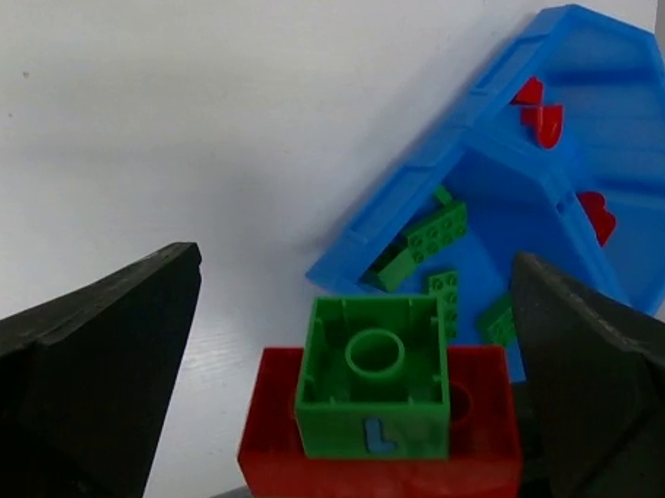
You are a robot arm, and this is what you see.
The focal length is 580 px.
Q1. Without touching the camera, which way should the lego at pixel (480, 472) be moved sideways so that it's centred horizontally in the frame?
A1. Left

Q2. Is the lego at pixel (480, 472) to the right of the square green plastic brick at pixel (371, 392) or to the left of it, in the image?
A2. Right

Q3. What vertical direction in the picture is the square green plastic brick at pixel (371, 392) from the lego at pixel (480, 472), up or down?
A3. Up

